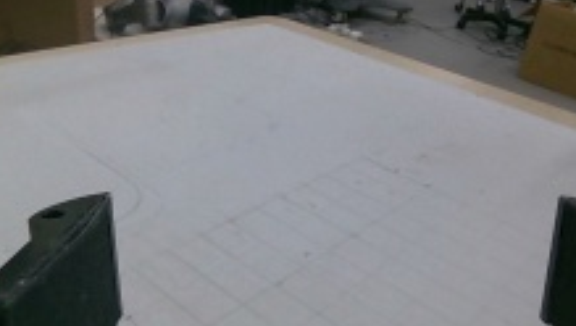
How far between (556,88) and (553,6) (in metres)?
0.371

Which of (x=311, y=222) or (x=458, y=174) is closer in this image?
(x=311, y=222)

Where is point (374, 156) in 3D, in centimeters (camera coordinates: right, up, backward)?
(5.6, 0.4, -37.4)

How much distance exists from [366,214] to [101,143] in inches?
6.36

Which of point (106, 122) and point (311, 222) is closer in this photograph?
point (311, 222)

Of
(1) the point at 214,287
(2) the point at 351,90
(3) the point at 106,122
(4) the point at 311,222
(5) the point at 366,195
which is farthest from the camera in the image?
(2) the point at 351,90

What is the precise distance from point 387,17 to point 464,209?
3.495 m

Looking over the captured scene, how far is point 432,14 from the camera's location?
391.2 centimetres

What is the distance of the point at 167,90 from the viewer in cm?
43.3

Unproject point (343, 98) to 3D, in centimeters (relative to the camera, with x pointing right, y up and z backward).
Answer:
(4.5, 5.2, -47.1)

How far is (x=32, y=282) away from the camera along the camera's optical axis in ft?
0.222

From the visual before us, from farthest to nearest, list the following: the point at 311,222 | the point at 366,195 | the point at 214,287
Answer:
the point at 366,195 → the point at 311,222 → the point at 214,287

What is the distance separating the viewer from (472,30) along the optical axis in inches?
143.60

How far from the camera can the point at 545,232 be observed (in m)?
0.314

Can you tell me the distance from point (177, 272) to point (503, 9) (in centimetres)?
394.9

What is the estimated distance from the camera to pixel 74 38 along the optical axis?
7.223 ft

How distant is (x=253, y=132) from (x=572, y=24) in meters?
2.665

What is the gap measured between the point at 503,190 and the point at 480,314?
0.133 metres

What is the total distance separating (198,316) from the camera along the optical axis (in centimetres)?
21.8

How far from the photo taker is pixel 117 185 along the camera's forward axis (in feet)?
0.980

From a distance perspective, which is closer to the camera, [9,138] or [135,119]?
[9,138]

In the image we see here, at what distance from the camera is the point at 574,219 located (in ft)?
0.305

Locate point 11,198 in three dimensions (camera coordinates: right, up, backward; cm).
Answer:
(-13.5, -1.7, -27.4)
